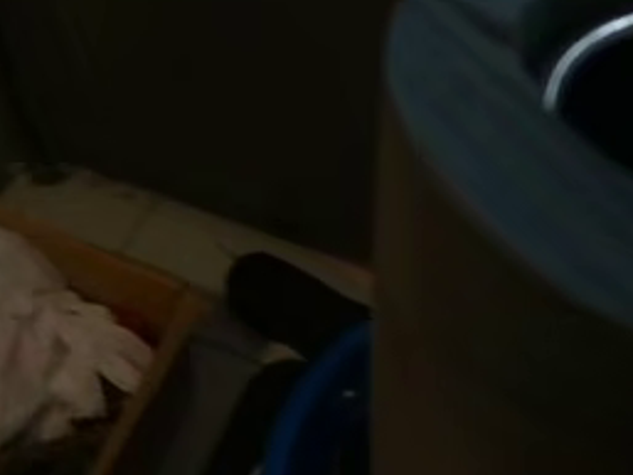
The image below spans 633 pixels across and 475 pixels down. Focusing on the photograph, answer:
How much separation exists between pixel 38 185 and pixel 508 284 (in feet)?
3.23

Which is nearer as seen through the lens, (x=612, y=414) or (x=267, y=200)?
(x=612, y=414)

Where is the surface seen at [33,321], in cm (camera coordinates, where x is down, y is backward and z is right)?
(6.3, -77.6, -21.1)

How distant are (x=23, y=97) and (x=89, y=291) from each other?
235 millimetres

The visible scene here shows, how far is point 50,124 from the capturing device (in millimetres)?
946

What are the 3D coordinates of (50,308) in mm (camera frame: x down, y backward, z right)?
(54, -781, -199)

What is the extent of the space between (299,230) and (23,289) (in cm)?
25.7

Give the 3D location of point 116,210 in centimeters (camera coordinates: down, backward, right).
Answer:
(-2.6, -97.5, -18.7)

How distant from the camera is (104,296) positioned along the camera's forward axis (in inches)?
31.10

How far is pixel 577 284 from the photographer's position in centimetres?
4.1

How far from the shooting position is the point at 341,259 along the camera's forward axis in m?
0.94

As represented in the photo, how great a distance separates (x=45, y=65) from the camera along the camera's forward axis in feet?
2.90

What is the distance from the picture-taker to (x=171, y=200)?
974mm

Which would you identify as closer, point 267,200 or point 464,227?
point 464,227

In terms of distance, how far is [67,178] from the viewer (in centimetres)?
99.2

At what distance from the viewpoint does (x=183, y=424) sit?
0.85 meters

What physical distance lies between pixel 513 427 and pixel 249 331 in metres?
0.87

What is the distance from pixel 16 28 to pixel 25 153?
163 millimetres

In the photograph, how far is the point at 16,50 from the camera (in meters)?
0.88

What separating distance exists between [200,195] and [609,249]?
0.91 metres
